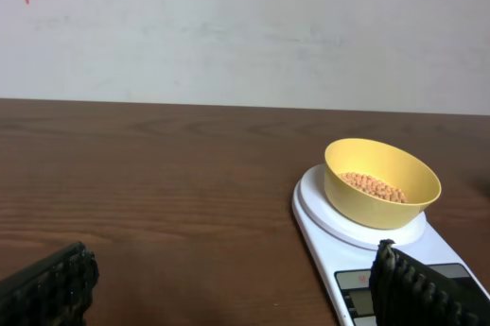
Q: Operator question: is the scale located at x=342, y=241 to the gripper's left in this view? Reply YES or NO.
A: NO.
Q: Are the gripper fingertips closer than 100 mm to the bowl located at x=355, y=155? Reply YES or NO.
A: NO.
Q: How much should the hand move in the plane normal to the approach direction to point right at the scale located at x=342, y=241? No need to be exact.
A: It's 4 in to the right and 6 in down.
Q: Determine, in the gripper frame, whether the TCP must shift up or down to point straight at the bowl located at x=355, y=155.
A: For pointing at the bowl located at x=355, y=155, the required vertical shift in the gripper's frame is down.
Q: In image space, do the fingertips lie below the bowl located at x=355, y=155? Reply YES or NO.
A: YES.
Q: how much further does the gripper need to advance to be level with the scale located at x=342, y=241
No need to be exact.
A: 7 in more.
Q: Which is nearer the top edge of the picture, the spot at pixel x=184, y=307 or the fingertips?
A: The fingertips are nearer the top of the picture than the spot at pixel x=184, y=307.
